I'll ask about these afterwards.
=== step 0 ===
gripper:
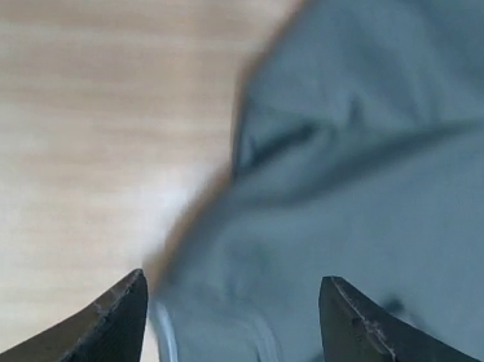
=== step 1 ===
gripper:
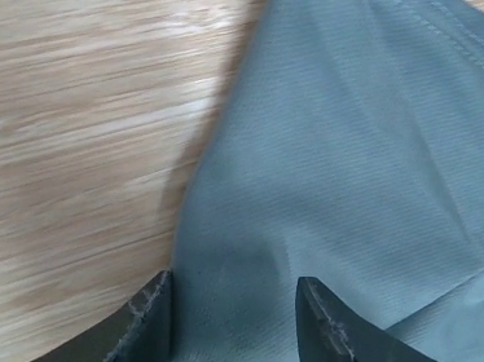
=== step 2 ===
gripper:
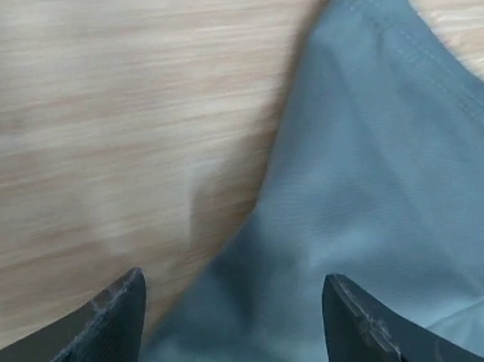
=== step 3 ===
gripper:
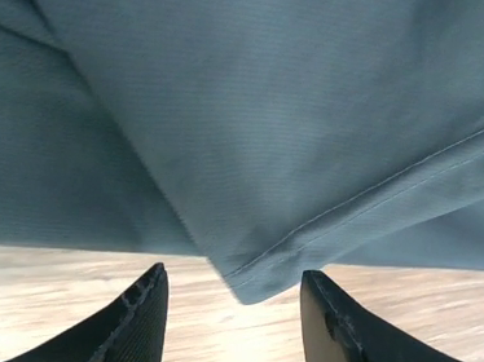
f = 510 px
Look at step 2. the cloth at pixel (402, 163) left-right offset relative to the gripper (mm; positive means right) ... +63
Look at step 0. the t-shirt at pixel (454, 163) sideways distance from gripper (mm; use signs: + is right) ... +107
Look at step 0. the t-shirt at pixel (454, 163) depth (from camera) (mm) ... 253
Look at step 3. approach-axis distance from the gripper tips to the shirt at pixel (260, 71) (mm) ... 33
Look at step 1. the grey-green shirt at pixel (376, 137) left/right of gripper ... right
